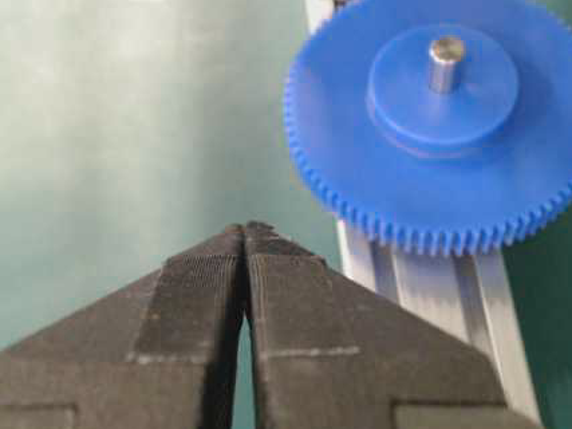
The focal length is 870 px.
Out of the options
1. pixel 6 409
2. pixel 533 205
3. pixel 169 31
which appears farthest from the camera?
pixel 169 31

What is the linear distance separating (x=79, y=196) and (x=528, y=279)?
0.19 metres

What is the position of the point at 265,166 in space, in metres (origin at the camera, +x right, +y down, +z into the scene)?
(-0.009, -0.021, 0.377)

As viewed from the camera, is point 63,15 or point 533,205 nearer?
point 533,205

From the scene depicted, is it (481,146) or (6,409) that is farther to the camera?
(481,146)

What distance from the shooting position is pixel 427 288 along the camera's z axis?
326 millimetres

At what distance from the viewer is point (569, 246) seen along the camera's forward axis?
1.140 feet

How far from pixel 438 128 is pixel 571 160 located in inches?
1.89

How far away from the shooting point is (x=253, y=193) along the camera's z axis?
0.37 meters

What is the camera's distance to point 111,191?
1.239 ft

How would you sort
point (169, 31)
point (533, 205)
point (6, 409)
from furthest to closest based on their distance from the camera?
point (169, 31) → point (533, 205) → point (6, 409)

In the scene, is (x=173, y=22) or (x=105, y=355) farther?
(x=173, y=22)

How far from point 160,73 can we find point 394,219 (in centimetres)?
15.5

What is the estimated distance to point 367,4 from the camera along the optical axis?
13.71 inches

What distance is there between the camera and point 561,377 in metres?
0.32

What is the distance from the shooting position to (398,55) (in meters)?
0.33

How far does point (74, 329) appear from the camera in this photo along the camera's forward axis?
100 mm

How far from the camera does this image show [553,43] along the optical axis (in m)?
0.33

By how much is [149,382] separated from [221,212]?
0.28 m

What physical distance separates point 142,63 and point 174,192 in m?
0.07

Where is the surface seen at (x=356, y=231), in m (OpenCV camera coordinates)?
(0.028, 0.007, 0.342)

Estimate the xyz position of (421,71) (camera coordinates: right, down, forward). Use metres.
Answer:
(0.049, -0.052, 0.321)

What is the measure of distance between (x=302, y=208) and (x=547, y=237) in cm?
9.9
